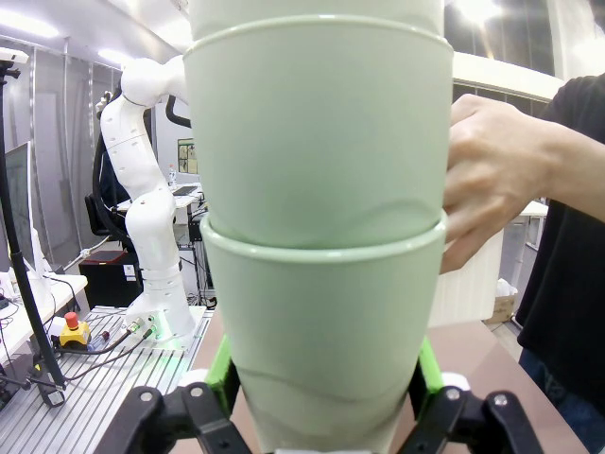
1. Which would the camera see as farther away: pixel [294, 196] or pixel [572, 240]? Reply in plain English.
The more distant is pixel [572, 240].
2. Please determine how far apart pixel [329, 353] and pixel [184, 243] are. Roughly is fine. Reply in plain English.
That's roughly 256 cm.
3. Can you measure pixel [561, 179] to pixel [572, 240]? Roughly is fine. Reply in plain English.
It comes to 41 cm.
